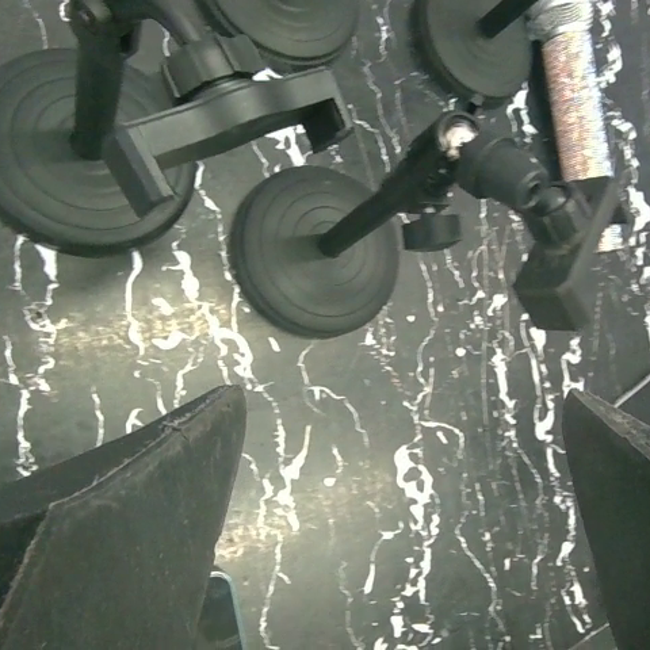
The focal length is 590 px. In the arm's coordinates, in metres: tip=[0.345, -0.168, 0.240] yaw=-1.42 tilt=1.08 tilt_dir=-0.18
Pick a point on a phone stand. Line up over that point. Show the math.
Phone stand: at (314, 264)
Going straight down, the gripper lands at: (199, 394)
Offset right in the picture ≈ 0.062 m
Offset up in the picture ≈ 0.082 m
Picture right, in the arm's axes = (cos(yaw), sin(yaw)) = (cos(-1.42), sin(-1.42)) = (0.150, -0.989)
Picture up, in the arm's axes = (-sin(yaw), cos(yaw)) = (0.989, 0.150)
Move = offset right × picture right + offset up × picture up = 0.062 × (0.150, -0.989) + 0.082 × (0.989, 0.150) = (0.090, -0.049) m
Target = tip + move = (0.345, -0.168) + (0.090, -0.049) = (0.435, -0.217) m
Distance to move = √(0.090² + (-0.049)²) = 0.102 m
Lined up before moving (within 0.02 m)? 0.102 ≥ 0.02, so no
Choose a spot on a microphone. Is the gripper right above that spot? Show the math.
Microphone: at (573, 83)
Going straight down, the gripper lands at: (199, 394)
Offset right in the picture ≈ 0.277 m
Offset up in the picture ≈ 0.258 m
Picture right, in the arm's axes = (cos(yaw), sin(yaw)) = (cos(-1.42), sin(-1.42)) = (0.150, -0.989)
Picture up, in the arm's axes = (-sin(yaw), cos(yaw)) = (0.989, 0.150)
Move = offset right × picture right + offset up × picture up = 0.277 × (0.150, -0.989) + 0.258 × (0.989, 0.150) = (0.297, -0.235) m
Target = tip + move = (0.345, -0.168) + (0.297, -0.235) = (0.642, -0.403) m
Distance to move = √(0.297² + (-0.235)²) = 0.379 m
Lined up (within 0.02 m)? 0.379 ≥ 0.02, so no
